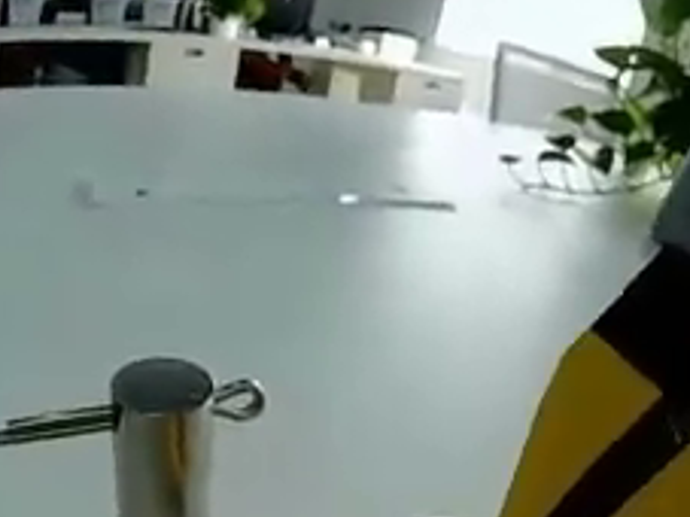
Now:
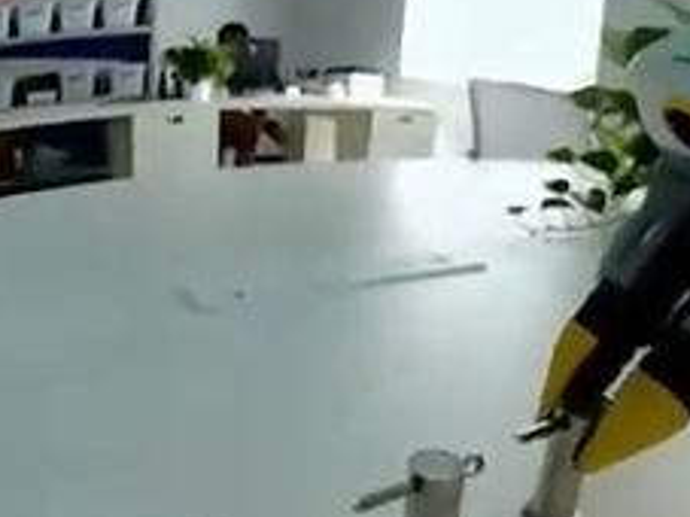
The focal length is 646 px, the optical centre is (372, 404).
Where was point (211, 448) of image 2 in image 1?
[5, 352]
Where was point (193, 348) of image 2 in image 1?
[58, 241]
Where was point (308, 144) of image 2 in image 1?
[330, 95]
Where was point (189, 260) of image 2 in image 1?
[115, 158]
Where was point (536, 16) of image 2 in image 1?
[577, 2]
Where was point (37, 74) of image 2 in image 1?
out of view
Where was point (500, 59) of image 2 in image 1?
[538, 40]
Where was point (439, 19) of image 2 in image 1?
out of view
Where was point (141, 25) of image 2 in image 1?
out of view
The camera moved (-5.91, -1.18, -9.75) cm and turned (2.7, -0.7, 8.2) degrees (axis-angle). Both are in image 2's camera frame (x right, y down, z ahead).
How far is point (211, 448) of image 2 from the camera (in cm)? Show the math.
Match in image 1: (5, 352)
Lens distortion: too large to triangulate
Estimated depth: about 32.2 cm
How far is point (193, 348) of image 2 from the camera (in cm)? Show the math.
Match in image 1: (58, 241)
Lens distortion: too large to triangulate
Estimated depth: about 42.2 cm
